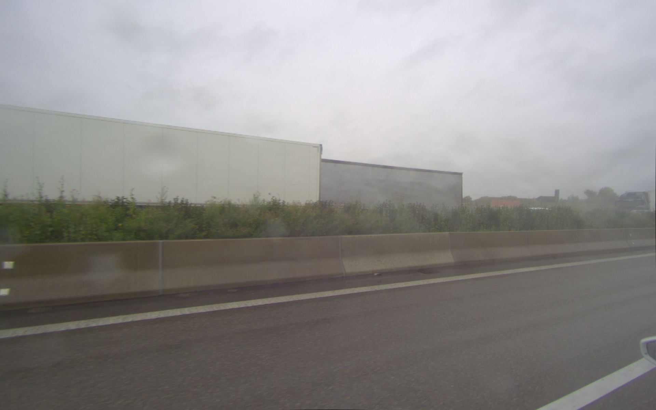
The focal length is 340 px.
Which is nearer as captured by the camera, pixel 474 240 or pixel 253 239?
pixel 253 239

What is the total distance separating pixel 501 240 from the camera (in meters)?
10.3

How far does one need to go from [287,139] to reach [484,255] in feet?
30.0

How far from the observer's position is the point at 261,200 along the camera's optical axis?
14159 mm

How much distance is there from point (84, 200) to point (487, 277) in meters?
12.4

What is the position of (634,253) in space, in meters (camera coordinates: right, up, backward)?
(10.90, -1.56, -12.04)

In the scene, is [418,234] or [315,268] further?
[418,234]

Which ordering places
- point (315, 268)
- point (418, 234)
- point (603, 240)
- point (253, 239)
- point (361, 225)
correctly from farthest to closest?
point (603, 240), point (418, 234), point (361, 225), point (315, 268), point (253, 239)

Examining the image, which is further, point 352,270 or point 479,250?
point 479,250

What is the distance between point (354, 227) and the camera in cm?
778

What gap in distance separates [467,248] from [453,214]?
50.7 inches

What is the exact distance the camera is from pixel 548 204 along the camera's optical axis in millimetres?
12986

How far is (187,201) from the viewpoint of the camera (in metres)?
12.8

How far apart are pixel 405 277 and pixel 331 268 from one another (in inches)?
83.0

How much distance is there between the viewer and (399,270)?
8.14 meters

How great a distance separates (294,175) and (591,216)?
42.2 ft

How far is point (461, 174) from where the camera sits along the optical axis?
88.2 ft

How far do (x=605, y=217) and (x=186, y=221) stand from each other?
16.8m

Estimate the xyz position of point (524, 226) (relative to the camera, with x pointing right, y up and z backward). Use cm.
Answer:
(682, -62, -1179)

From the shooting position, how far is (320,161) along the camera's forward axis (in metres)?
15.6

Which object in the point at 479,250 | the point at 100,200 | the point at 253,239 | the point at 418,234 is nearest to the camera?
the point at 253,239

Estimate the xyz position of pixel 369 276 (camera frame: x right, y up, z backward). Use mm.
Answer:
(892, -1519, -7655)

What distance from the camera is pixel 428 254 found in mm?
8643
